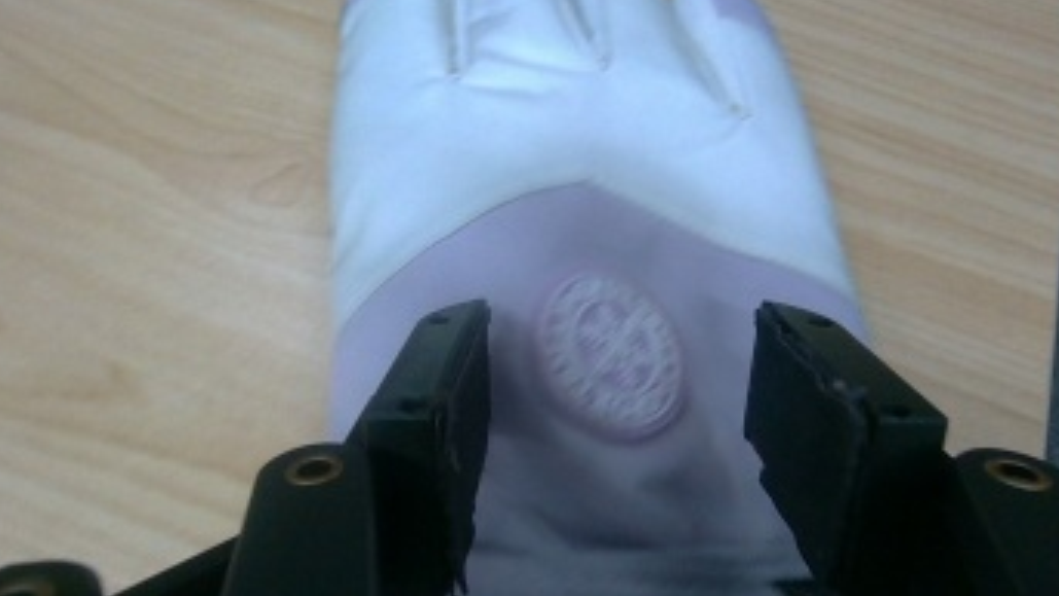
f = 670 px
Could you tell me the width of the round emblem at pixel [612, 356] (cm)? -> 2.3 centimeters
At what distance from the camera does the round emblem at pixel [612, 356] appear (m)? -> 0.098 meters
